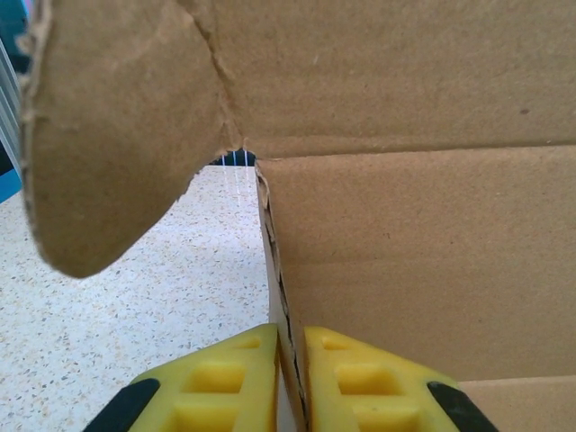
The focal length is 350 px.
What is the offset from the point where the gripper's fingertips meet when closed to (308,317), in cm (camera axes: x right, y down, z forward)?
(0.5, -0.3, 1.5)

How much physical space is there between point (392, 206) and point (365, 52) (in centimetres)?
3.7

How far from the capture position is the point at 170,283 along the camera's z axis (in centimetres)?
32.6

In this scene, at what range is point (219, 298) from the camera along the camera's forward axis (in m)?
0.310

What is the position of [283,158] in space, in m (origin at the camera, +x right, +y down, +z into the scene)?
(-0.001, -0.012, 0.074)

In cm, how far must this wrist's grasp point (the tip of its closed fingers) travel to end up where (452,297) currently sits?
5.3

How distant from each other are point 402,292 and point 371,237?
0.027 metres

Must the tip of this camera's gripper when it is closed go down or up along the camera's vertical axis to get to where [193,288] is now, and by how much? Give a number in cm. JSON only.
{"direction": "down", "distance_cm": 3.2}

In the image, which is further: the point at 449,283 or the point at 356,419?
the point at 449,283

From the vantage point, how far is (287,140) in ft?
0.233

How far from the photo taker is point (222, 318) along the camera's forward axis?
0.292 meters

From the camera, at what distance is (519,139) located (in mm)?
77

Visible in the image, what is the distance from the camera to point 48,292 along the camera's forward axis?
31.8cm

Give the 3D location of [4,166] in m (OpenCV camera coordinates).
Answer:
(-0.443, -0.077, 0.542)

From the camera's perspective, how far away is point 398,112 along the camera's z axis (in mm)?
70

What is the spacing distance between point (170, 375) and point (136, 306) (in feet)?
0.872

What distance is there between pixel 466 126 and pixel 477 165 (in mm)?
11

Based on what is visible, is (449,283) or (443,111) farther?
(449,283)

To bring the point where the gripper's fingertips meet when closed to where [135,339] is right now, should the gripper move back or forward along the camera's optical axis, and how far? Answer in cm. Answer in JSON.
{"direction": "forward", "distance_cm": 18.1}

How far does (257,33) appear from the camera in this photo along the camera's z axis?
0.058m

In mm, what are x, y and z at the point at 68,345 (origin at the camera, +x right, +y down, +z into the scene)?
(-170, 101, 270)

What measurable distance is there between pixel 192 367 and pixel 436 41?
7.6cm

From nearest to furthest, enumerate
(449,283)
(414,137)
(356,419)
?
(356,419) → (414,137) → (449,283)

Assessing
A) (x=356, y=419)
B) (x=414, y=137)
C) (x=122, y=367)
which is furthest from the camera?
(x=122, y=367)

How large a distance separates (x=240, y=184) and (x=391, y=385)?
1.439ft

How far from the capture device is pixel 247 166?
535 mm

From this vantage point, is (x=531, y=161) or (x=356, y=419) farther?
(x=531, y=161)
